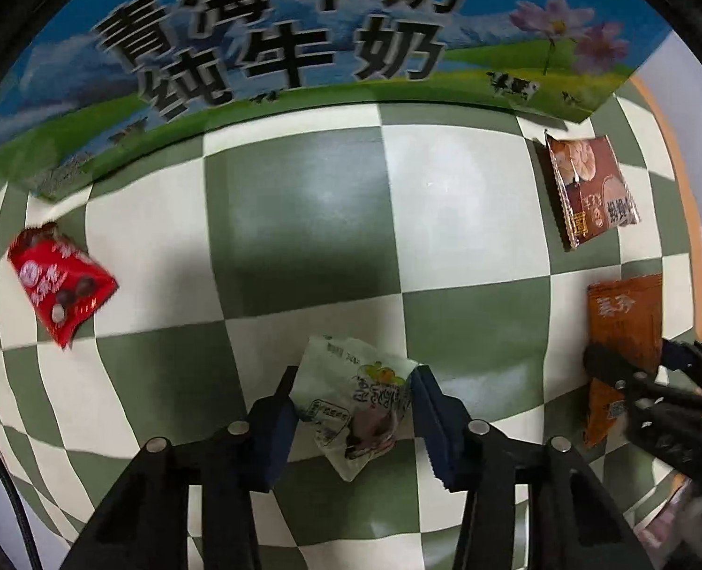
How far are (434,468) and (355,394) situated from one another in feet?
0.134

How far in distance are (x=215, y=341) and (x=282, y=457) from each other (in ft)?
0.191

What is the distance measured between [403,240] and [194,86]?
104 millimetres

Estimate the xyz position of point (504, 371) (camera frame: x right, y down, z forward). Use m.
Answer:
(0.073, 0.041, 0.118)

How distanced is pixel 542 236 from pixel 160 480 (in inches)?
6.83

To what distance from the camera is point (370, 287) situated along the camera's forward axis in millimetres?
114

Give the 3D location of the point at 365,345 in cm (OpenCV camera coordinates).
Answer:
(0.6, 2.3, 11.1)

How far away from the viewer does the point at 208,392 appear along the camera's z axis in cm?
11.1

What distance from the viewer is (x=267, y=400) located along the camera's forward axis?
0.089 metres

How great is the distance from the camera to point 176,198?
0.106m

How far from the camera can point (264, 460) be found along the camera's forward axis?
6.4 cm

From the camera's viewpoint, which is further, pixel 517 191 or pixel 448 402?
pixel 517 191

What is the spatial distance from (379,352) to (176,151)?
127mm

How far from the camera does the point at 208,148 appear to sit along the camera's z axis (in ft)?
0.347

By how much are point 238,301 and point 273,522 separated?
0.126m

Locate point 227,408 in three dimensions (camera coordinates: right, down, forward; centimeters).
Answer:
(-5.6, 5.5, 11.2)

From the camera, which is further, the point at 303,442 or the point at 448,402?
the point at 303,442

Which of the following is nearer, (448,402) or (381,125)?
(448,402)

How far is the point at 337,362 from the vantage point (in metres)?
0.104

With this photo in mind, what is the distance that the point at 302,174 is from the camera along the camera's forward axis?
0.359 ft

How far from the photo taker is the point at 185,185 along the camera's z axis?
0.348 feet
